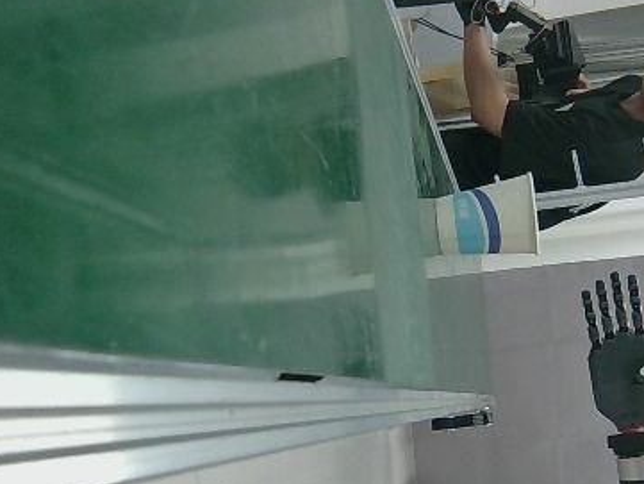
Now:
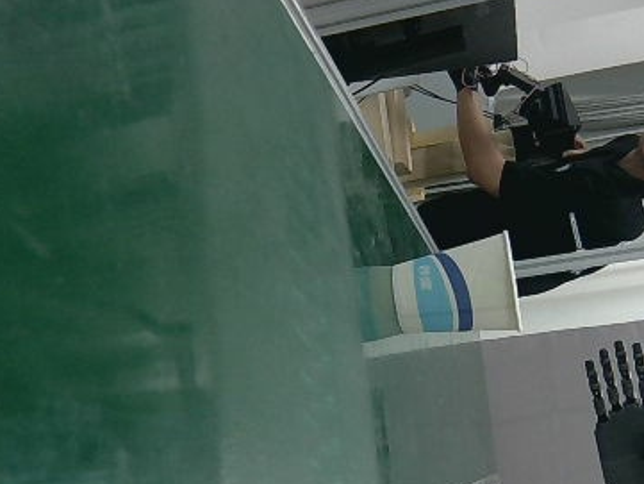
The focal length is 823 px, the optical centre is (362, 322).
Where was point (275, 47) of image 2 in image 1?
out of view
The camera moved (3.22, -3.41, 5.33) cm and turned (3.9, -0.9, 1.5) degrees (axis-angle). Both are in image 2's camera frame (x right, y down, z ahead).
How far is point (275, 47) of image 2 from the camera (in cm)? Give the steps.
Match in image 1: out of view, so can't triangulate
Depth by eye ≈ 36.1 cm
